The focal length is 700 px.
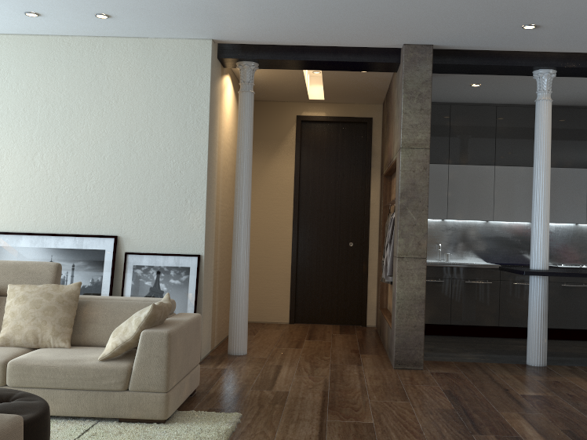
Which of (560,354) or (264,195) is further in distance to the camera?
(264,195)

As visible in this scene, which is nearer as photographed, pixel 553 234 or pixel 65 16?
pixel 65 16

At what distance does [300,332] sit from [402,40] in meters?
3.86

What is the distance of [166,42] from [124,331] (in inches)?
126

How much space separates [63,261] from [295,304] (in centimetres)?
371

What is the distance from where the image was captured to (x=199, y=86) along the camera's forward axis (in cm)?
652

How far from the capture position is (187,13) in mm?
5796

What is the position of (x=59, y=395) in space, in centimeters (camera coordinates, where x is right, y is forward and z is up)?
(-143, 429, -107)

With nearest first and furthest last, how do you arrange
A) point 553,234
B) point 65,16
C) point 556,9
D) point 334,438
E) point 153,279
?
point 334,438, point 556,9, point 65,16, point 153,279, point 553,234

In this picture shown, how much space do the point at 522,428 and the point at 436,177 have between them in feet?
16.4

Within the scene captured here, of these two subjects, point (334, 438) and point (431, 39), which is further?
point (431, 39)

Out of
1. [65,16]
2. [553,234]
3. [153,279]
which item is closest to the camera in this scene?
[65,16]

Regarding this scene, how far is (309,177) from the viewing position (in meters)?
9.46

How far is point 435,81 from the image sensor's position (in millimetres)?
7894

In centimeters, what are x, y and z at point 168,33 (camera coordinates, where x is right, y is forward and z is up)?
(-114, 640, 170)

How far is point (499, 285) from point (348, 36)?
155 inches

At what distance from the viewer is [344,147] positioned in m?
9.44

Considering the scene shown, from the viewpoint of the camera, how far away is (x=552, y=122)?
8.94m

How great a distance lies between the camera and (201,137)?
21.4 feet

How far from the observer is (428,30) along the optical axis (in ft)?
19.6

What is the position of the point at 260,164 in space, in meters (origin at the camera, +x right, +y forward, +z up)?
(-0.44, 9.41, 0.75)

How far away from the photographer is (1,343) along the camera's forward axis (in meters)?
4.68

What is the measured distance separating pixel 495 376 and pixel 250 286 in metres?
4.06
